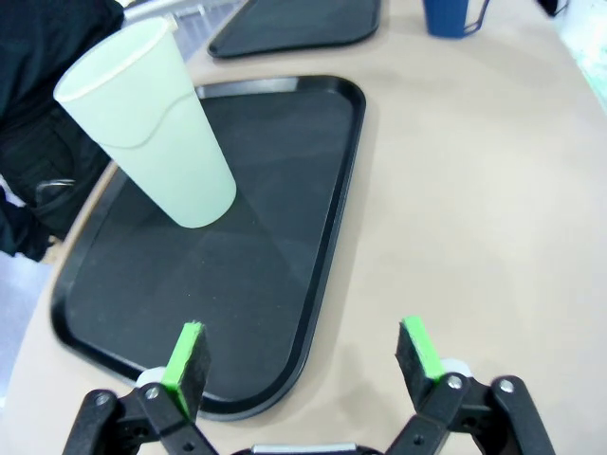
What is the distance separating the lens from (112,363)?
0.732ft

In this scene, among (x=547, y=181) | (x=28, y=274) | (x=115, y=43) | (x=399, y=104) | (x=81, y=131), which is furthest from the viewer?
(x=28, y=274)

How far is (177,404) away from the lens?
95 mm

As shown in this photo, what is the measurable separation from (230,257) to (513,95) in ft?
1.08

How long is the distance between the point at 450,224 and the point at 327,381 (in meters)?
0.14

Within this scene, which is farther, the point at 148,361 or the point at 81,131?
the point at 81,131

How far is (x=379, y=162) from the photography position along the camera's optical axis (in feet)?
0.93

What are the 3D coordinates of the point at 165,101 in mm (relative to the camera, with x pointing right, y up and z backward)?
(-83, 80, -187)

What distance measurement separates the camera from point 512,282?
203 millimetres

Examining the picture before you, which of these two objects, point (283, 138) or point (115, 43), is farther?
point (283, 138)

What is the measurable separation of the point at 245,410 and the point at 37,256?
46.4cm

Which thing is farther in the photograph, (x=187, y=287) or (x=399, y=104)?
(x=399, y=104)

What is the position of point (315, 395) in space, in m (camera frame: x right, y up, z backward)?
(0.008, -0.099, -0.194)

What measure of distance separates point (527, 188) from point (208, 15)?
12.300 feet

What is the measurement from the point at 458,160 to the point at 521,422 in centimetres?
24.1

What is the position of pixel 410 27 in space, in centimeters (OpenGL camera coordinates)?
(15.2, 29.1, -41.1)

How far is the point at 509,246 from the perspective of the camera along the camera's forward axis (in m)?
0.22

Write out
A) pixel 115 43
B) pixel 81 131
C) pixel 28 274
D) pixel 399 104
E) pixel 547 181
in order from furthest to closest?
pixel 28 274, pixel 81 131, pixel 399 104, pixel 547 181, pixel 115 43

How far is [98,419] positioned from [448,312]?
0.652ft

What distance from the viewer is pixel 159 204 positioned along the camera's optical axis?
25.9 centimetres

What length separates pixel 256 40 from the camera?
46.2 cm

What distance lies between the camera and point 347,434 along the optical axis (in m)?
0.18

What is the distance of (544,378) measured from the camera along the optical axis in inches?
6.41
